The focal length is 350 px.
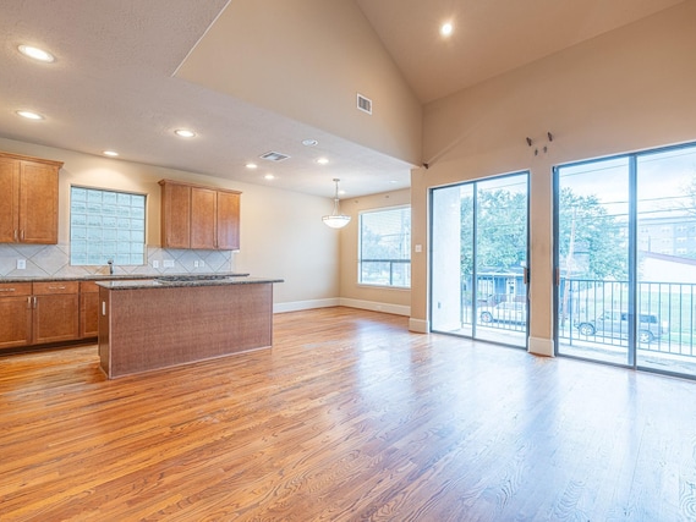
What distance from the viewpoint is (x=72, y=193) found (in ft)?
16.4

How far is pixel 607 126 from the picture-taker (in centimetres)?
403

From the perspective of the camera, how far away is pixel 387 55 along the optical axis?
16.9 feet

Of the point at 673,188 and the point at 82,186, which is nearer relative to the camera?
the point at 673,188

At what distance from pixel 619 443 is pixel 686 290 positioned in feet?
8.11

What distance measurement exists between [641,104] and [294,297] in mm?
6502

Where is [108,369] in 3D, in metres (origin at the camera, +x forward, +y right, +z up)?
(3.37, -2.37, -1.07)

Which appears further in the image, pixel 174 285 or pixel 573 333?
pixel 573 333

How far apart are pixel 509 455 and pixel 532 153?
381 cm

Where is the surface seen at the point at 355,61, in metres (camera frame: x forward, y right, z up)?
(4.63, 0.09, 2.66)

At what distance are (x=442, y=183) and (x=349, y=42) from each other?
2.41 m

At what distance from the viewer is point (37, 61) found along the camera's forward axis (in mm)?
2742

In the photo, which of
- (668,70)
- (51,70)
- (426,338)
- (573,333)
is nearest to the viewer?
(51,70)

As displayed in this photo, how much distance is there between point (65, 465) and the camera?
193cm

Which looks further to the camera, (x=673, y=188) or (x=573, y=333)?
(x=573, y=333)

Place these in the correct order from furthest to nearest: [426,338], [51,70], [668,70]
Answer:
[426,338] → [668,70] → [51,70]

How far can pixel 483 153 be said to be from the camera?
5.04 m

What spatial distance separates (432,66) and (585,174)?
8.45ft

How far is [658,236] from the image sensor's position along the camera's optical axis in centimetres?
384

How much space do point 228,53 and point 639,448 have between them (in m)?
4.48

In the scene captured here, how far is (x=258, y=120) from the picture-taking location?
12.7 feet

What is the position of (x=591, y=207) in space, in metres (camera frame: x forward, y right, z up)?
(4.25, 2.93, 0.65)

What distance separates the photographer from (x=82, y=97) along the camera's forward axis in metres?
3.33
